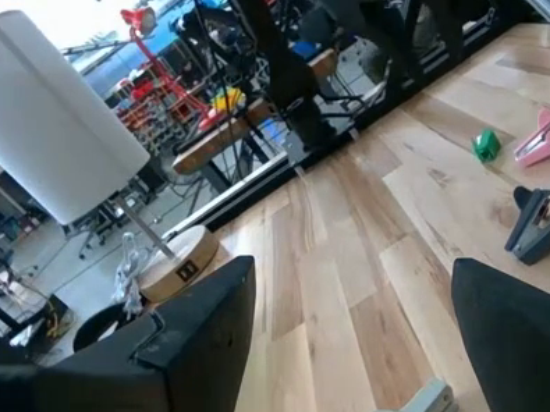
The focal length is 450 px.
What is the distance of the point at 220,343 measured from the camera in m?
0.08

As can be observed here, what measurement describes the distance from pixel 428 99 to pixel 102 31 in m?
4.37

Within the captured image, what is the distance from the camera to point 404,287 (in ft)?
1.20

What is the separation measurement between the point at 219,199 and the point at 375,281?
52.4 cm

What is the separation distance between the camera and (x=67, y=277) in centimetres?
461.6

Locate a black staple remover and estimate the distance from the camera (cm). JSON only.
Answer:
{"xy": [543, 220], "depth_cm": 30.8}

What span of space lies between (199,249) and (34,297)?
4.41 m

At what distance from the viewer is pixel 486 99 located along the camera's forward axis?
54.3cm

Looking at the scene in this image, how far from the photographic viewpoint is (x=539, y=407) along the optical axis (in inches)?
2.75

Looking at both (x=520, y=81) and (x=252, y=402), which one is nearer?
(x=252, y=402)

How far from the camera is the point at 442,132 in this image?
0.55 metres

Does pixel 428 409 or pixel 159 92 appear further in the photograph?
pixel 159 92

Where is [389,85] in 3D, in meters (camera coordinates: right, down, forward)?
(0.188, -0.197, 0.725)

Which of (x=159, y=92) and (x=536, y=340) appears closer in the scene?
(x=536, y=340)

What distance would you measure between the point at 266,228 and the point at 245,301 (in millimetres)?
574

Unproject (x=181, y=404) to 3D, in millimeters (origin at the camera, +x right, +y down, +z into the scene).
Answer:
(-13, 27, 62)

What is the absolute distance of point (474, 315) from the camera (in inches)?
3.62

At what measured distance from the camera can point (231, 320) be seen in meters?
0.08
